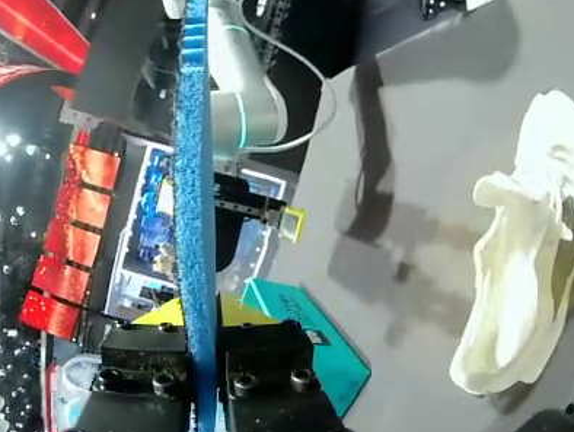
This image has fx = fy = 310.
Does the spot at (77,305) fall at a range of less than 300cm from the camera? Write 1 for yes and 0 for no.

0

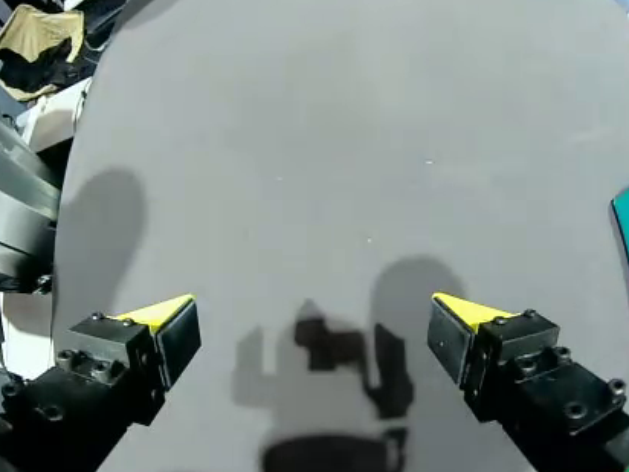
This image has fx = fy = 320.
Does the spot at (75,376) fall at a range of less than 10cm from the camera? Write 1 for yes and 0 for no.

1

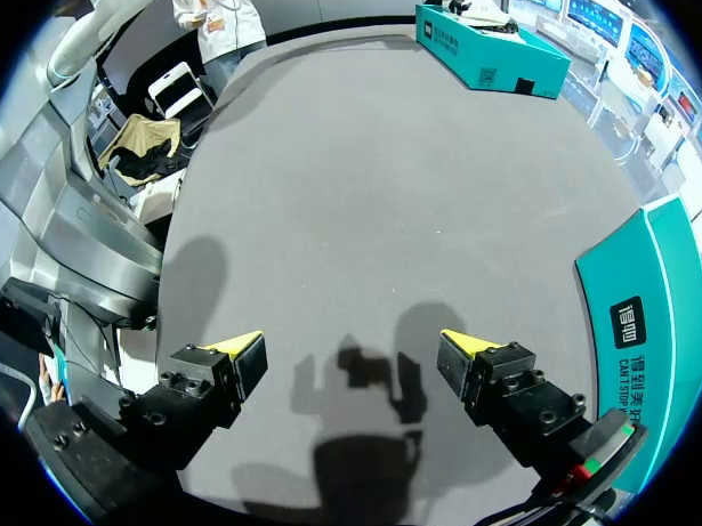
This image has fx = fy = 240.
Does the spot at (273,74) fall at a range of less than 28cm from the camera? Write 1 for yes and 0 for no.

0

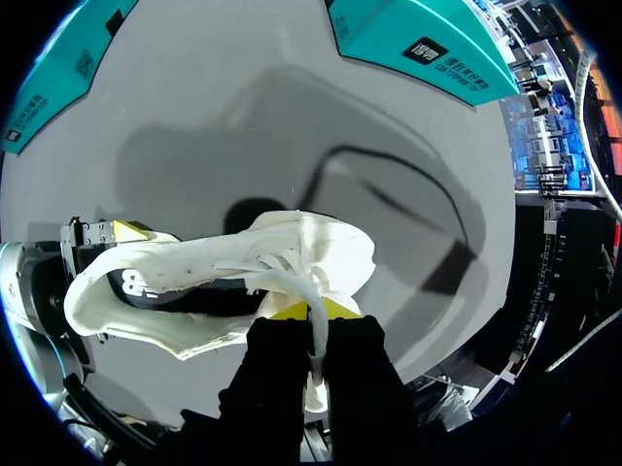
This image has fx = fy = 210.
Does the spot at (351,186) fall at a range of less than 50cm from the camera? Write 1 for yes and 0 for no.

1

